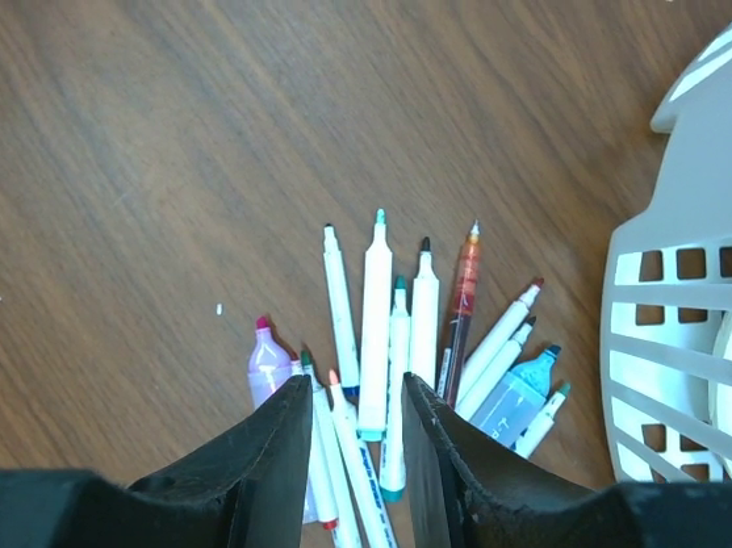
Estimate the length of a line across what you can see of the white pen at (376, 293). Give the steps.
True size ≈ 11.3 cm
Endpoints: (371, 441), (380, 210)
Size in pixels = sqrt((380 - 371)^2 + (441 - 210)^2) = 231 px
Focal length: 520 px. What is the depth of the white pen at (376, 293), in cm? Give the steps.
Distance = focal length * true size / size in pixels = 520 * 11.3 / 231 = 25.4 cm
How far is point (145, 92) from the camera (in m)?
0.251
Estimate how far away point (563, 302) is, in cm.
26.0
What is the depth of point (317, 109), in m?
0.253
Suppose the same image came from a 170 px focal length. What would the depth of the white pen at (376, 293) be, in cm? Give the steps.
Distance = focal length * true size / size in pixels = 170 * 11.3 / 231 = 8.3 cm
